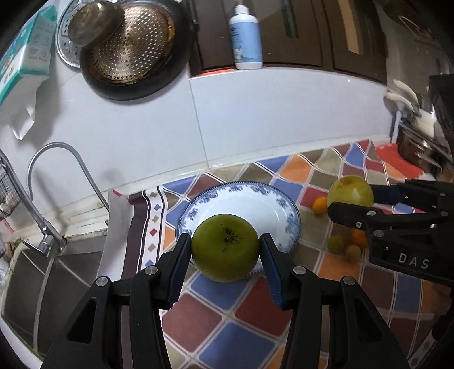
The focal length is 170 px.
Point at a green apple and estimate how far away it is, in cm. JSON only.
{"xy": [226, 247], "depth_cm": 10.1}
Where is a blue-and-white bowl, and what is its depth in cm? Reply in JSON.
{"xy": [279, 204], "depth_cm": 31.7}
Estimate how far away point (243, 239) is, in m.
0.105
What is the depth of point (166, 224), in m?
0.328
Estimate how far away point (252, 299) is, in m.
0.197
